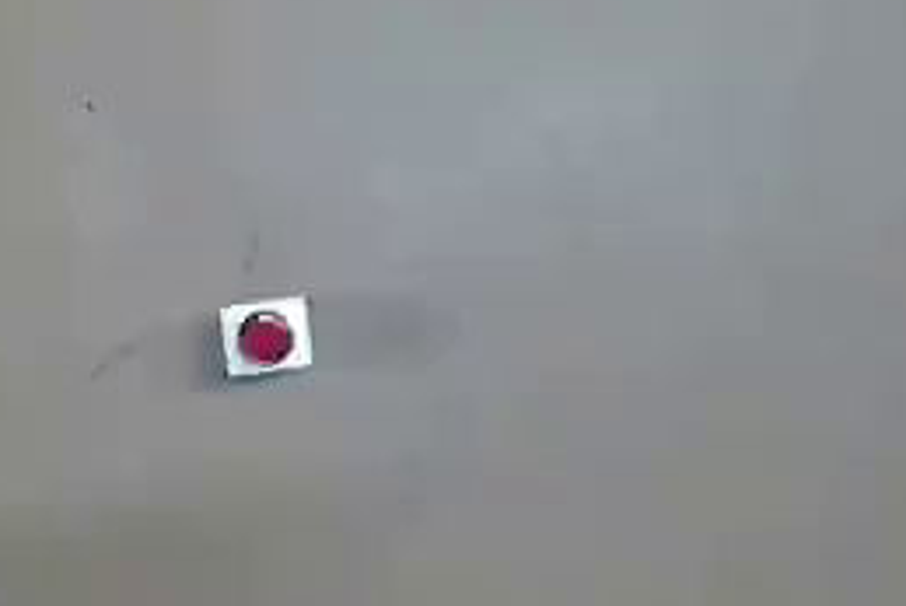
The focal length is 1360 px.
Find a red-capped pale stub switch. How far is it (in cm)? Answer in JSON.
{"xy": [264, 334], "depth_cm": 57.1}
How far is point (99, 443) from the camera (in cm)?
63.6
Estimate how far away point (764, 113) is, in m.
0.613
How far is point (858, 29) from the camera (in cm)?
60.8
